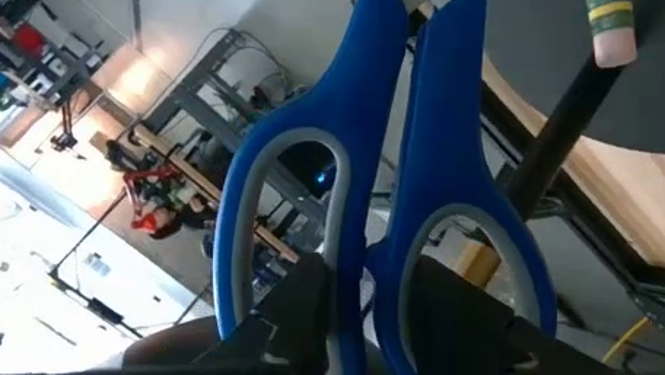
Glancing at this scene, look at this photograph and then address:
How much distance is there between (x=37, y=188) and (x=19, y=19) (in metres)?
1.172

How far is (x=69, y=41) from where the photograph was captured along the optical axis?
344.9 centimetres

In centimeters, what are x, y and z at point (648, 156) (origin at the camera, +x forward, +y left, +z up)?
(30.4, -20.7, 2.0)

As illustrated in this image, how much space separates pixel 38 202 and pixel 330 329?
395.3 cm

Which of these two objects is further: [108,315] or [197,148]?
[108,315]

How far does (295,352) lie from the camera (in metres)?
0.062

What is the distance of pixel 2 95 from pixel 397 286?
4.009m

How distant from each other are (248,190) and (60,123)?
389.0cm

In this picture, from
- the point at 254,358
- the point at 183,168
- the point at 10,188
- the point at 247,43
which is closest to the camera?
the point at 254,358

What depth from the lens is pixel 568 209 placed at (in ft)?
1.257

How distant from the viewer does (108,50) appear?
3.507m

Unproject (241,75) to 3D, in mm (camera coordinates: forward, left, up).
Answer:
(2846, 544, 669)

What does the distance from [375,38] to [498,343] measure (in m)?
0.074

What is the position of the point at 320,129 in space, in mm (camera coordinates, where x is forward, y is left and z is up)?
(108, 3, 13)

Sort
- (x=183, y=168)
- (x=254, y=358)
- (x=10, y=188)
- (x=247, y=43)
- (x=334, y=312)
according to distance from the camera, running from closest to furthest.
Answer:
(x=254, y=358), (x=334, y=312), (x=247, y=43), (x=183, y=168), (x=10, y=188)

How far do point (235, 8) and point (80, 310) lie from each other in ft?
8.425

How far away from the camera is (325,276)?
9.1cm

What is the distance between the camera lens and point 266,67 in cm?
283.0

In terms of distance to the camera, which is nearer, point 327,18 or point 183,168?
point 327,18

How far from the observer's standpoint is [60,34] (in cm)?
343.2

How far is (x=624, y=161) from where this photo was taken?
32.1cm

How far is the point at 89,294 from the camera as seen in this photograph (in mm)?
3564

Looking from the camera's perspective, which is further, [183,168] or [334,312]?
[183,168]
